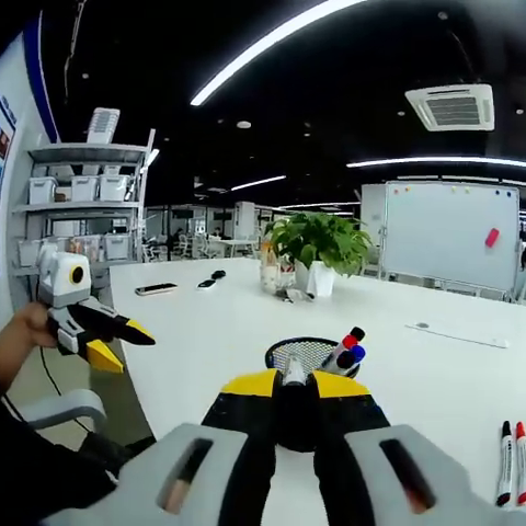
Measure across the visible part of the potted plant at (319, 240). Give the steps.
Real span ≈ 25.0 cm
Opposite edges: (301, 212), (342, 274)
Span in pixels = √((342 − 301)² + (274 − 212)²) = 74 px
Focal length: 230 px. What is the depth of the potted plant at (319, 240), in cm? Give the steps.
Depth = focal length × real span ÷ span in pixels = 230 × 25.0 ÷ 74 = 77.7 cm
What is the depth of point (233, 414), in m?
0.064
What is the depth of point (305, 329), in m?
0.516
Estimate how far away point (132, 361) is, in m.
0.307
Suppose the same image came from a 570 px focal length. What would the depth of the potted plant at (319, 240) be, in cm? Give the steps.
Depth = focal length × real span ÷ span in pixels = 570 × 25.0 ÷ 74 = 192.6 cm
